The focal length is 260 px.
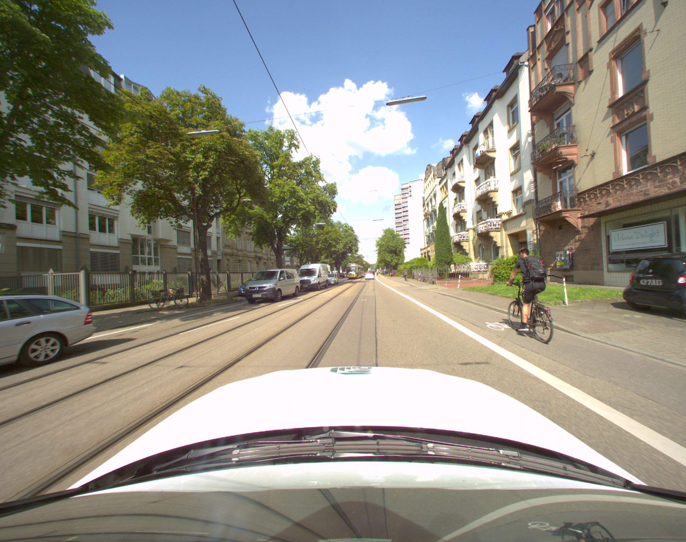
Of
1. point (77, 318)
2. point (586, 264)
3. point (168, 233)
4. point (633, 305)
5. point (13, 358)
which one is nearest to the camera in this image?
point (13, 358)

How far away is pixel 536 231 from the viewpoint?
17896mm

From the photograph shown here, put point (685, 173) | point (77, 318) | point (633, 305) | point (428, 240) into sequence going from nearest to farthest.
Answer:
point (77, 318) → point (633, 305) → point (685, 173) → point (428, 240)

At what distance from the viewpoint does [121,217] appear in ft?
69.1

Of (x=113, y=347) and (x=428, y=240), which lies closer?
(x=113, y=347)

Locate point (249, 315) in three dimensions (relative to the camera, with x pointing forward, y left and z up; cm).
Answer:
(999, 383, -176)

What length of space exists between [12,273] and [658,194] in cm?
3104

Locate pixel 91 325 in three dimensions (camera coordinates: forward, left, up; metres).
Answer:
(5.92, 5.92, -1.27)

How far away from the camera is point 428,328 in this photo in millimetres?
6533

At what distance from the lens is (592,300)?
877cm

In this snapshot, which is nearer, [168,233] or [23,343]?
[23,343]

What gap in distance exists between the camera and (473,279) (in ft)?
71.4

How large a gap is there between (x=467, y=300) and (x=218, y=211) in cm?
1624

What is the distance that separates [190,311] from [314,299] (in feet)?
21.2

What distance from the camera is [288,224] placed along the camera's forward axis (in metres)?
24.7

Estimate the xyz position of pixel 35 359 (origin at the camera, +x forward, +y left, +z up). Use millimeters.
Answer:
(4971, 6047, -1728)

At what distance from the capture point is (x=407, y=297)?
14103 mm

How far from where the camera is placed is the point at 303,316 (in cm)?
896

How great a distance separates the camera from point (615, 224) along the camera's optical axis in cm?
1255

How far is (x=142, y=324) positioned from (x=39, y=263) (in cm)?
1273

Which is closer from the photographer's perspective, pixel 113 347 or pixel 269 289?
pixel 113 347

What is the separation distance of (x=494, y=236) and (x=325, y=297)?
16318 mm

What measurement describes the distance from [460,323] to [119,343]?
29.6 feet
